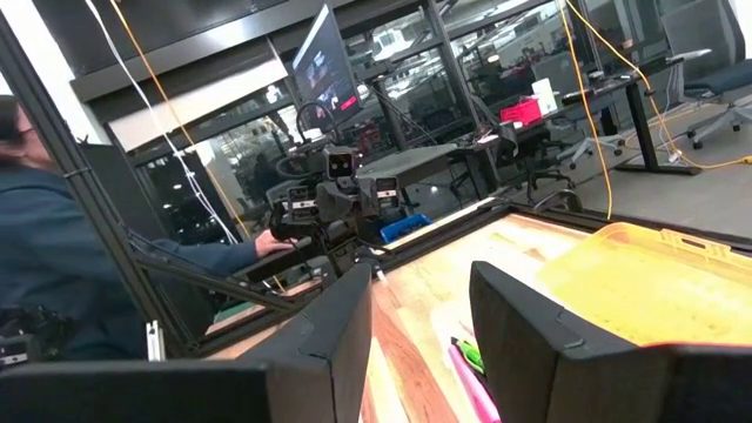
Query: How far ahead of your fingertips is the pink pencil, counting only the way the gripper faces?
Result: 0.188 m
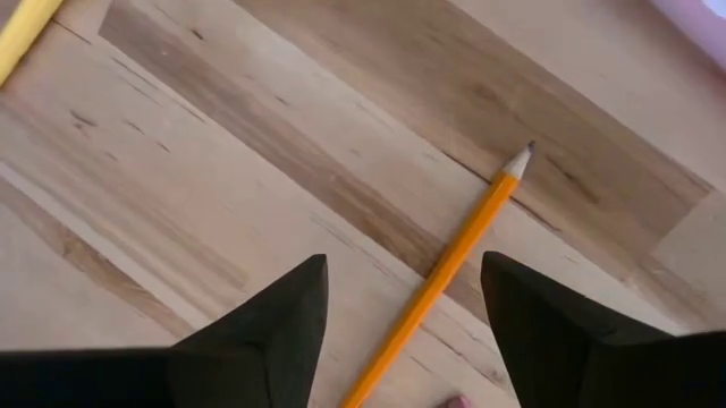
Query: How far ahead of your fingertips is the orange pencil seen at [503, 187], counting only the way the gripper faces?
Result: 0.029 m
